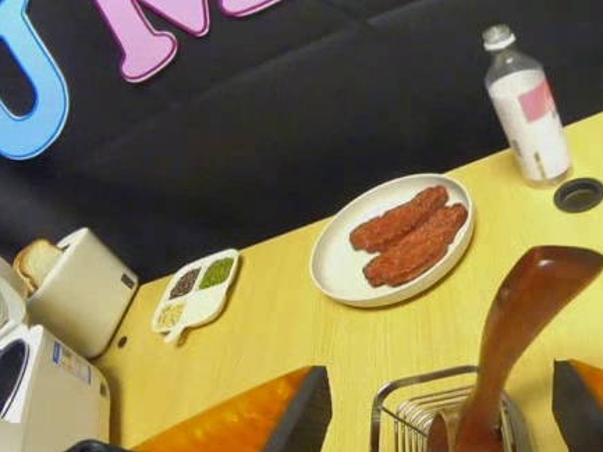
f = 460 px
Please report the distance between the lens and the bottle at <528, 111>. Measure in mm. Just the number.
347
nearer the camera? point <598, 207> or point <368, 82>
point <598, 207>
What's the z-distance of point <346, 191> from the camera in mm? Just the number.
721
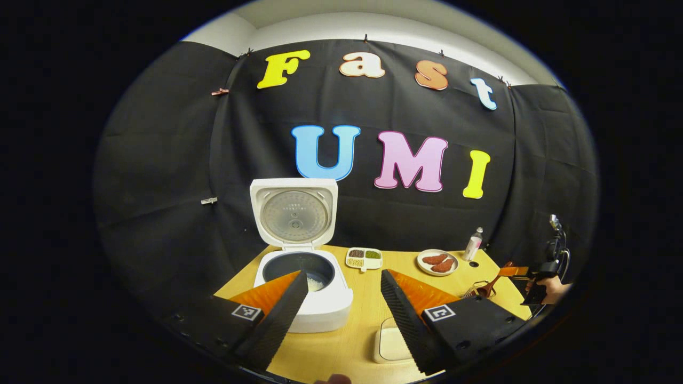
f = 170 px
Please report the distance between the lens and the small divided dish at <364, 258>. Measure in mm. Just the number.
696
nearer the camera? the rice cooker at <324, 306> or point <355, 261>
rice cooker at <324, 306>
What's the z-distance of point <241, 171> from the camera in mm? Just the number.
796
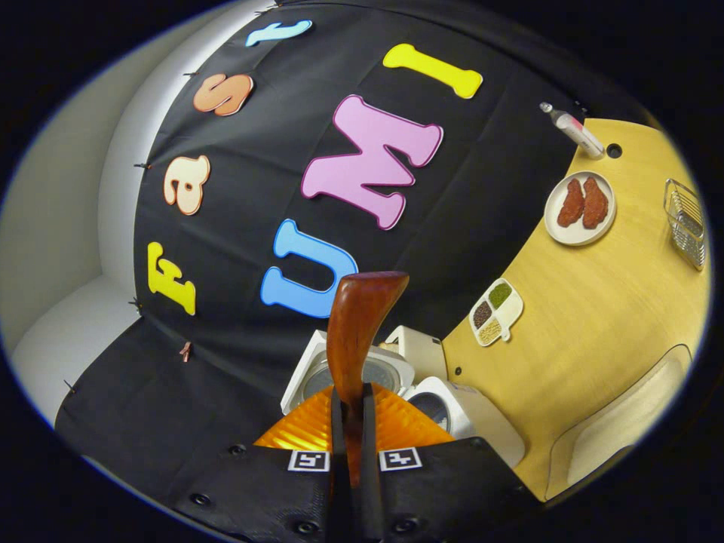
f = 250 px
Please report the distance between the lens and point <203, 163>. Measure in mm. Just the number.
607
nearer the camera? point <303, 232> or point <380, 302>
point <380, 302>
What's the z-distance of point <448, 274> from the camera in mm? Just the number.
695
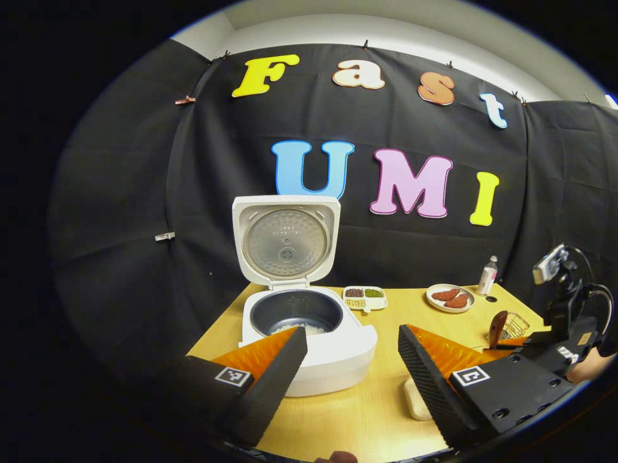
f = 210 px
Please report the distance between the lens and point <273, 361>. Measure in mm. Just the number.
93
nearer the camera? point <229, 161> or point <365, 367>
point <365, 367>
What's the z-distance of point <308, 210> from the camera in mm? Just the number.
448
